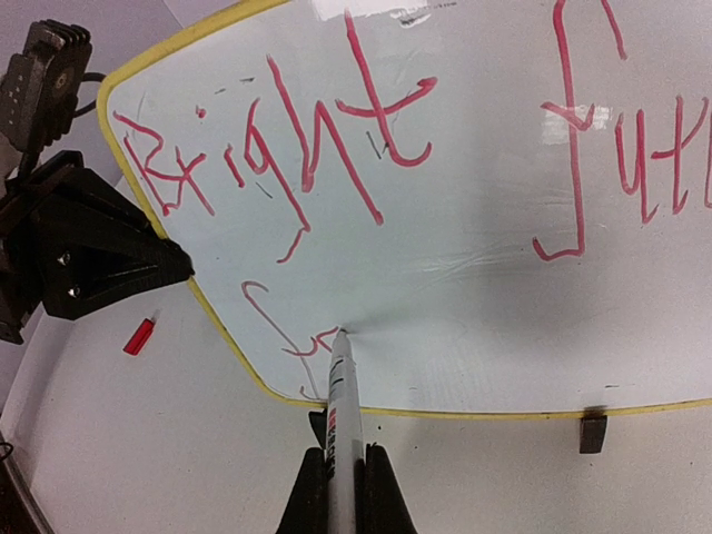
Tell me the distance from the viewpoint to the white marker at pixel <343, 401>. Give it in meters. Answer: 0.115m
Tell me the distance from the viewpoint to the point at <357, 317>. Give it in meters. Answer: 0.165m
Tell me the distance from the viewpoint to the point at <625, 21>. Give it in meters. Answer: 0.066m
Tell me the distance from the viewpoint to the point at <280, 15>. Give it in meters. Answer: 0.092m
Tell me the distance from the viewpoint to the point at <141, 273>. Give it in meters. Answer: 0.172m
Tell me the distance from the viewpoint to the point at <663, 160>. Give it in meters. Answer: 0.085m
